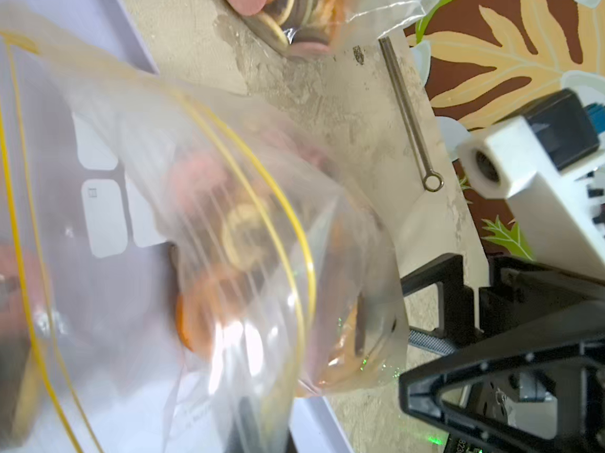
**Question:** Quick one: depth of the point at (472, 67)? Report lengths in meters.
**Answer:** 0.490 m or so.

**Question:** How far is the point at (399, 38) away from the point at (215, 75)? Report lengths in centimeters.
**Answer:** Looks like 30.3 cm.

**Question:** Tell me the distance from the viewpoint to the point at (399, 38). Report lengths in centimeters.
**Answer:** Depth: 43.2 cm.

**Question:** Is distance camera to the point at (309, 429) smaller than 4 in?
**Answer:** Nope

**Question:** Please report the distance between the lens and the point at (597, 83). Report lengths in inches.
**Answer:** Maybe 17.1 in.

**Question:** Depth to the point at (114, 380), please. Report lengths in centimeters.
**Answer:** The point at (114, 380) sits about 13.6 cm away.

